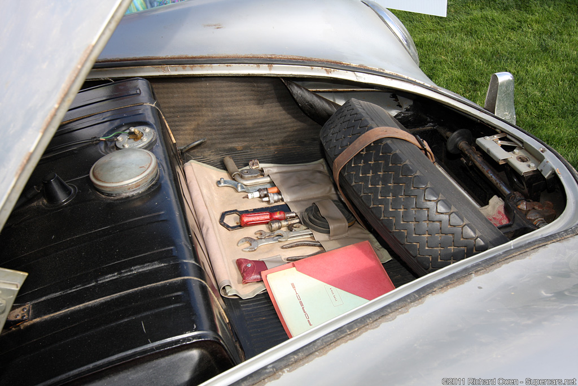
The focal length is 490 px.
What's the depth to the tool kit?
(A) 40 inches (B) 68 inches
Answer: A
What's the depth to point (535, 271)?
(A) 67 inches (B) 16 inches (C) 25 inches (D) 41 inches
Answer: C
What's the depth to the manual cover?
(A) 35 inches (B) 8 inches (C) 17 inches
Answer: A
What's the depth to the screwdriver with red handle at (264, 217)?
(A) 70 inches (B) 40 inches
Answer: B
